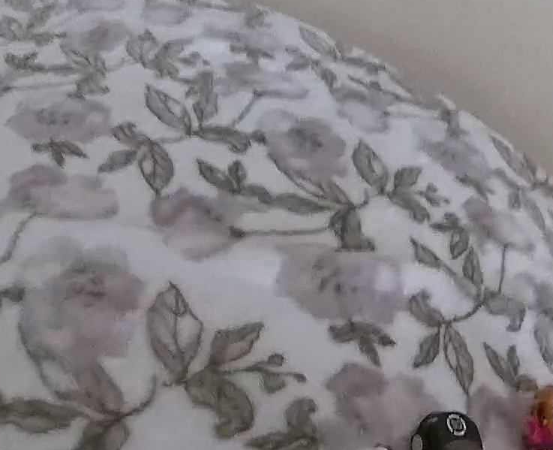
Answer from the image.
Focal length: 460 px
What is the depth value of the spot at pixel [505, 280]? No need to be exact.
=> 28 centimeters.
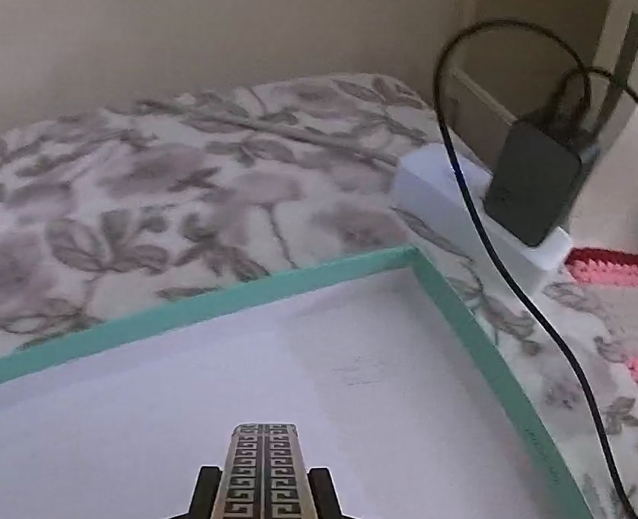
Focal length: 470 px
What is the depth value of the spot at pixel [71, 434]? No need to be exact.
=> 17 centimeters.
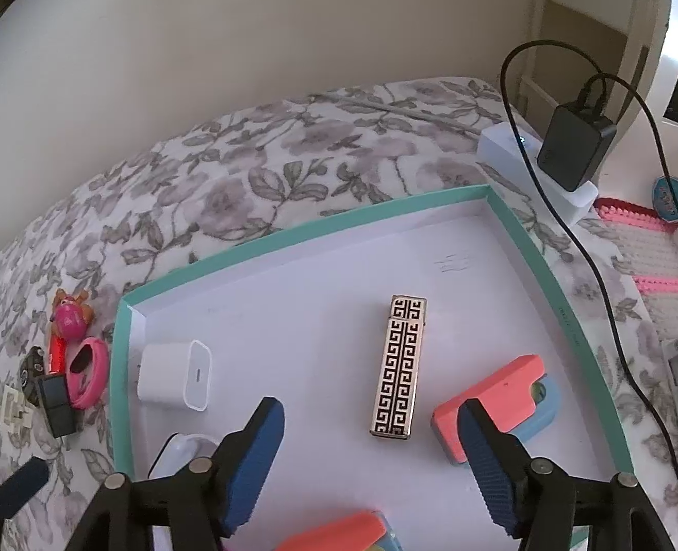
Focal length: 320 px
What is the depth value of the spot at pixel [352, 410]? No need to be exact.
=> 16 centimeters.
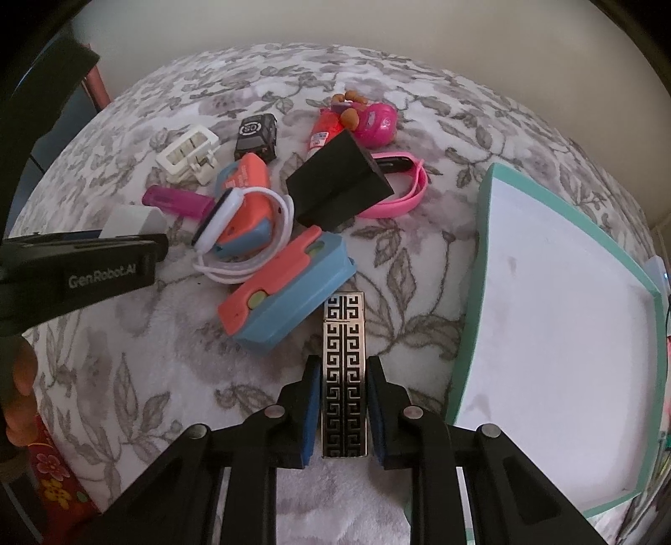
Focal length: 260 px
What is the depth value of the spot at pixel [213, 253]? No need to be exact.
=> 14 centimeters.
